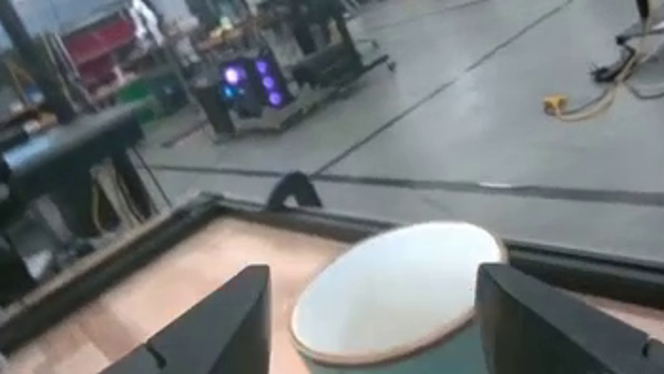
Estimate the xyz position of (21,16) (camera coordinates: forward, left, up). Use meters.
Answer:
(1.464, 0.755, 0.415)

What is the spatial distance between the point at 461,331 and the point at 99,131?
40.46 inches

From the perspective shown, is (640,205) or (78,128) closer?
(78,128)

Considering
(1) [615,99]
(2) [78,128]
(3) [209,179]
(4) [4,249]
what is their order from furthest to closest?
1. (3) [209,179]
2. (1) [615,99]
3. (2) [78,128]
4. (4) [4,249]

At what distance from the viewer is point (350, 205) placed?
2.945m

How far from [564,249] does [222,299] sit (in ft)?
1.189

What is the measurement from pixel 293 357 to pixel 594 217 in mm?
1811

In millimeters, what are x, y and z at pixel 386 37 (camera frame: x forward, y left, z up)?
(5631, -489, 1372)

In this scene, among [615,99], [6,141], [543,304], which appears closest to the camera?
[543,304]

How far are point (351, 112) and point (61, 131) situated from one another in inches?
122.78

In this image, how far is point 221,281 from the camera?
0.630 m

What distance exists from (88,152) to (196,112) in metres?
4.361

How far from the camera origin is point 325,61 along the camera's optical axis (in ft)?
16.060

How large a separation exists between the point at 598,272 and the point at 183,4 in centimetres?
520.8

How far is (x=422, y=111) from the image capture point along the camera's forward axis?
147.15 inches

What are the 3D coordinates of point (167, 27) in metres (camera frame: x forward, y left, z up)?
(5.124, 1.386, 1.342)

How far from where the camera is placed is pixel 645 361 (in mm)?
69

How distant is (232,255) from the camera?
2.225 ft

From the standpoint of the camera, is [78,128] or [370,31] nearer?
[78,128]

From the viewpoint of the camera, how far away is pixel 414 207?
2.636 meters

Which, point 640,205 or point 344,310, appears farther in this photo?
point 640,205

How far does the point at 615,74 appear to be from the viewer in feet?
9.902

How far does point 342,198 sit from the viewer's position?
307.2 centimetres
